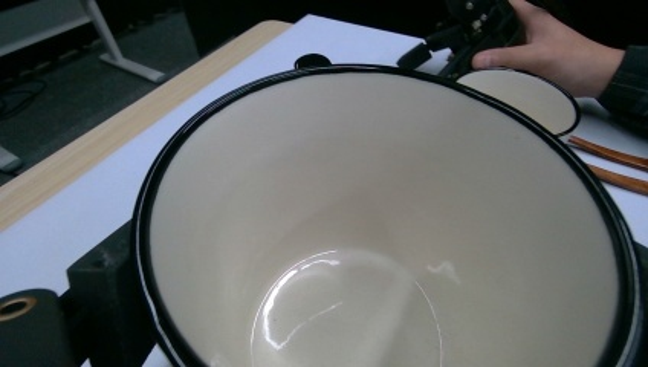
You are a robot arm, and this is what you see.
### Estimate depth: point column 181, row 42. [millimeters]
It's about 1962 mm away.

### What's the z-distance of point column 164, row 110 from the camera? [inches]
16.6 in.

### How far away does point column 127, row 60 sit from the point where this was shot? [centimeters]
Estimated at 178.5 cm.

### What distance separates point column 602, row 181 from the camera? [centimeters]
It's about 31.1 cm away.

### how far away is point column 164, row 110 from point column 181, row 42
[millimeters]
About 1829 mm, straight-line.

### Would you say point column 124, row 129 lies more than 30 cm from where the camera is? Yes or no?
Yes

